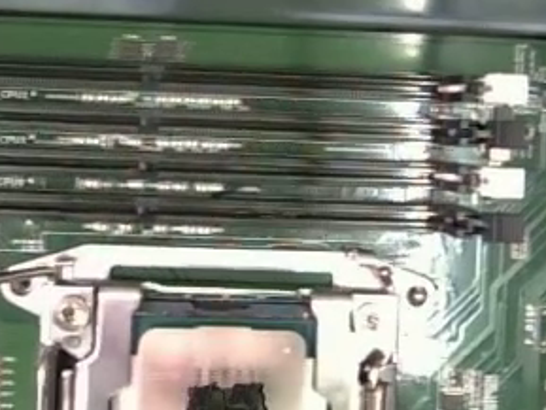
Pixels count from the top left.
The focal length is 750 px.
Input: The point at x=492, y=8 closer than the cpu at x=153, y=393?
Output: yes
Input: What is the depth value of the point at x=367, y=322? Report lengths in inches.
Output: about 7.2 in
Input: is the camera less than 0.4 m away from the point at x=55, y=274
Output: yes
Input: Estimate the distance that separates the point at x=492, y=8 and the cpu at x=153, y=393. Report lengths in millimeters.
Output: about 110 mm
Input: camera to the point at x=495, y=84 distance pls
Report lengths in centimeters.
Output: about 16.9 cm
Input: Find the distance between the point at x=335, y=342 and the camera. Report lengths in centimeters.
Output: about 18.1 cm
